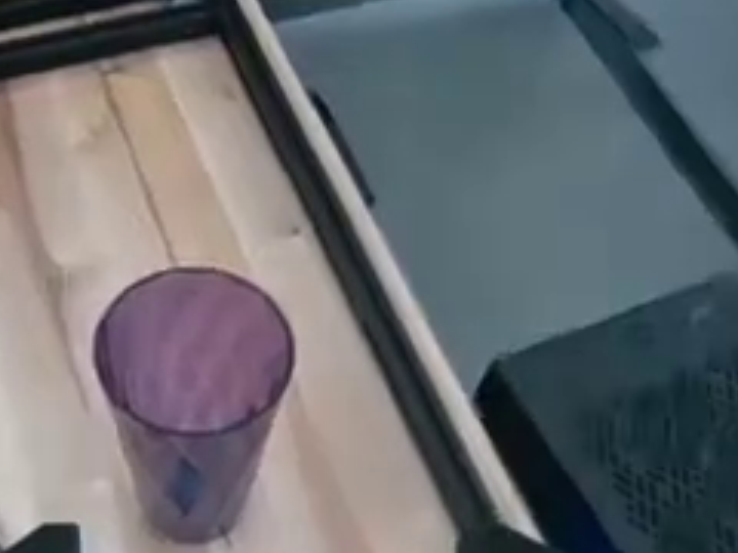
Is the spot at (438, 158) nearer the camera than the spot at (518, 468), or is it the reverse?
the spot at (518, 468)

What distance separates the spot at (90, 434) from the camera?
about 22.7 in

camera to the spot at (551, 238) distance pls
about 67.2 in

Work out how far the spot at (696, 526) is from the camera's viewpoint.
about 30.4 in

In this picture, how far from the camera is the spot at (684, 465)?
about 31.6 in

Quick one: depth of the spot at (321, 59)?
about 74.0 in

